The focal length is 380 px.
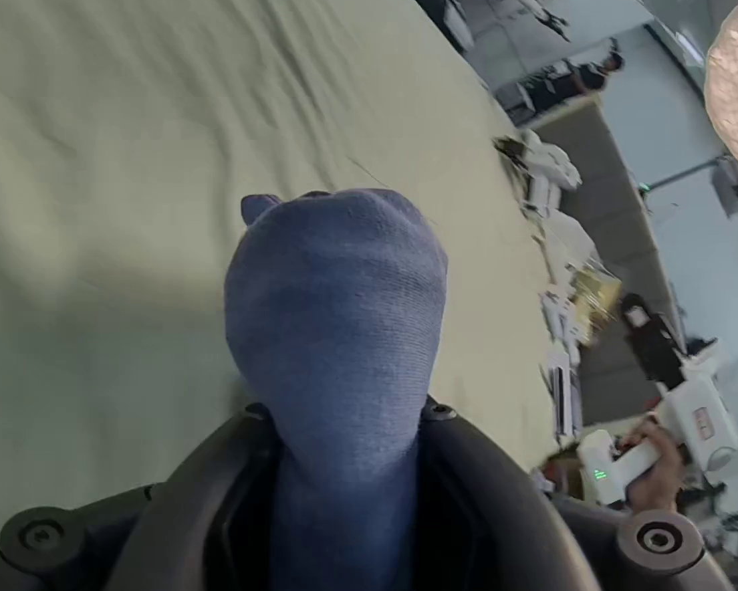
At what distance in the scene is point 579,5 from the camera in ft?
7.40

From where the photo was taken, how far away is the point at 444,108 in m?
0.70

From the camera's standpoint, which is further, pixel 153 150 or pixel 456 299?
pixel 456 299

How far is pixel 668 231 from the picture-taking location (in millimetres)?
6025

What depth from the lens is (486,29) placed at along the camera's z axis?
116.42 inches

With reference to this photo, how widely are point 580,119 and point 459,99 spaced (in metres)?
0.73

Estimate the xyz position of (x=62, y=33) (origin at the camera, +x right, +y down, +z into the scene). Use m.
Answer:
(-0.203, -0.160, 0.149)

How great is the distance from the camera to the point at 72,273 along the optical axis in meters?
0.16

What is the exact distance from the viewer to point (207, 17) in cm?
25.1

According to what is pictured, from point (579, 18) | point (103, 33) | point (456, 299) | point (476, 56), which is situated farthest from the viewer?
point (476, 56)

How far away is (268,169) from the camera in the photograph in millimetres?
283

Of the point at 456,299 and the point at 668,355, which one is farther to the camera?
the point at 456,299

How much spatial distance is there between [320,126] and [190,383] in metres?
0.27

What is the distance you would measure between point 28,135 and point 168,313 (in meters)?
0.13

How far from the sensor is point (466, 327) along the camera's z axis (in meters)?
0.51

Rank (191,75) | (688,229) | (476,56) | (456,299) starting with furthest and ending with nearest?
1. (688,229)
2. (476,56)
3. (456,299)
4. (191,75)

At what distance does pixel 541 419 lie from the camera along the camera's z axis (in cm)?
70.9

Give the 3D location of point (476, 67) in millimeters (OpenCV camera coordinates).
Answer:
(1012, -2023, 2913)

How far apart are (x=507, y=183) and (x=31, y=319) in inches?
40.55

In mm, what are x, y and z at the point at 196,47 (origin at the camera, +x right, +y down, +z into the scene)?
(-142, -197, 240)

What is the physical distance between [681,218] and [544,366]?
7.87 metres

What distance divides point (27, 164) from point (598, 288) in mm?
1294

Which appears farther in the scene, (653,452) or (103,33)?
(653,452)
